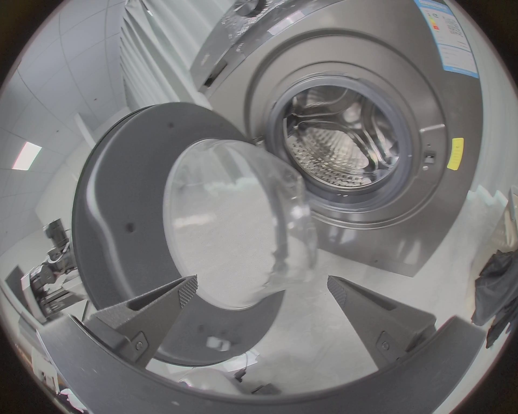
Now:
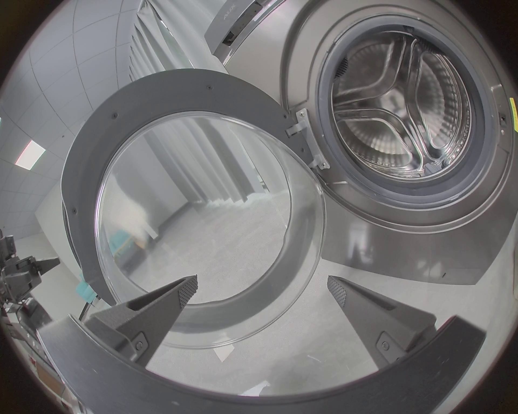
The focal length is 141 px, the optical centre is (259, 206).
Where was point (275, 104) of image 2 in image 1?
[240, 139]
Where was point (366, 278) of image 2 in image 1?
[320, 252]
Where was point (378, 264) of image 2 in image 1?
[324, 245]
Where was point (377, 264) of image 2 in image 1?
[323, 244]
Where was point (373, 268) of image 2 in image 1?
[322, 247]
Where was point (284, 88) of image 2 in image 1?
[248, 123]
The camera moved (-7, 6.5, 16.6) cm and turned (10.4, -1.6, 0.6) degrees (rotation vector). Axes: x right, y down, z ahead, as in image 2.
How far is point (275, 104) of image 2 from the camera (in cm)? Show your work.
Same point in image 1: (240, 139)
Lens distortion: too large to triangulate
Depth ≈ 20.6 cm
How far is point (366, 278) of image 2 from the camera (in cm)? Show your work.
Same point in image 1: (320, 252)
Lens distortion: too large to triangulate
Depth ≈ 37.8 cm
